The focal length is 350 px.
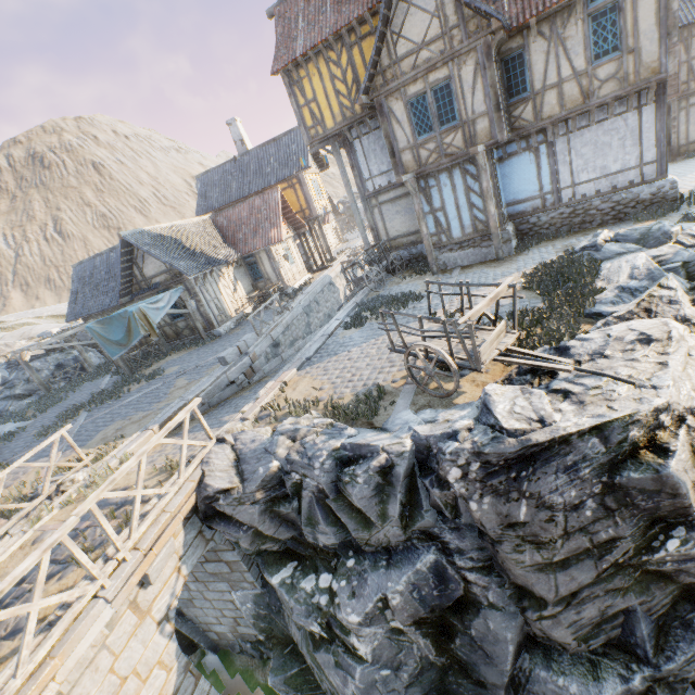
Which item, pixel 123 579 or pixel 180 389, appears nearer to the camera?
pixel 123 579

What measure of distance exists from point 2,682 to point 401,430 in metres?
6.14

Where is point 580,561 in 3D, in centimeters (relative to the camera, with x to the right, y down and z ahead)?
(340, 313, 507)

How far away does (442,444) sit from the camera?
17.5 ft

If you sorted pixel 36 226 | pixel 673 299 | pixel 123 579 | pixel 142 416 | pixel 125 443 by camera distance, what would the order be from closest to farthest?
pixel 123 579
pixel 673 299
pixel 125 443
pixel 142 416
pixel 36 226

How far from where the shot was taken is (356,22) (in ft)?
43.6

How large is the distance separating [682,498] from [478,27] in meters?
13.5

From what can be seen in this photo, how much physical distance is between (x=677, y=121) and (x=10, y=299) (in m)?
87.9

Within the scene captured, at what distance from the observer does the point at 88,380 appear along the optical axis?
65.9 ft

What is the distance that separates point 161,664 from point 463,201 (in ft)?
50.5

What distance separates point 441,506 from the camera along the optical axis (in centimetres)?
564

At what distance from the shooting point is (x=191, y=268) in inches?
699

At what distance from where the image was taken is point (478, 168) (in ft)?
41.8

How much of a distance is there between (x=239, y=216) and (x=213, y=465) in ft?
64.1

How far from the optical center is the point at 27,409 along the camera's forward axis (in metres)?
19.0

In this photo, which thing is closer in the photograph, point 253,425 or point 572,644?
point 572,644

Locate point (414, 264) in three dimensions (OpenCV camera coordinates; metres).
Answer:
(3.32, -4.13, 17.27)

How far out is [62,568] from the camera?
594 centimetres

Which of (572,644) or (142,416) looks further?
(142,416)

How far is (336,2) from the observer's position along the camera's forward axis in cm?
1391

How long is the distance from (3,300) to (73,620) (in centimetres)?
8154

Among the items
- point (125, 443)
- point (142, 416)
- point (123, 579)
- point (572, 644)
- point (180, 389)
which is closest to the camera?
point (123, 579)

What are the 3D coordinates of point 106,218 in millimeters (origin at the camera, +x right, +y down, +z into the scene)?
(-49881, -26686, 72062)
